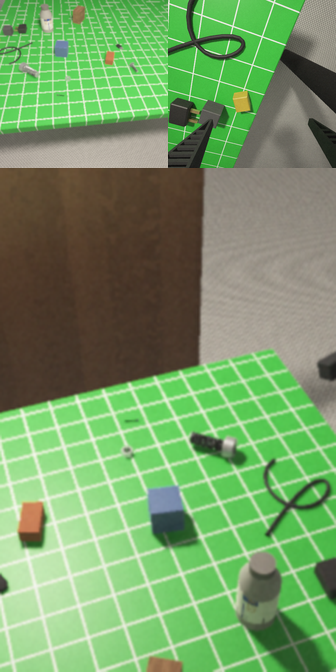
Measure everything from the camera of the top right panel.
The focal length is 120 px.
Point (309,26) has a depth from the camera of 80.9 cm.
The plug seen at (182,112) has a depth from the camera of 20.3 cm.
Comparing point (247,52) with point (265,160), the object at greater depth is point (265,160).
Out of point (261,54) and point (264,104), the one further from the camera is point (264,104).
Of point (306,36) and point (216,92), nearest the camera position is point (216,92).
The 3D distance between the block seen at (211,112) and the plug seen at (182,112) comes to 5.4 cm.
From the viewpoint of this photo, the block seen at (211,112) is 19.3 cm away.
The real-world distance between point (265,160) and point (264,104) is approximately 72.1 cm.
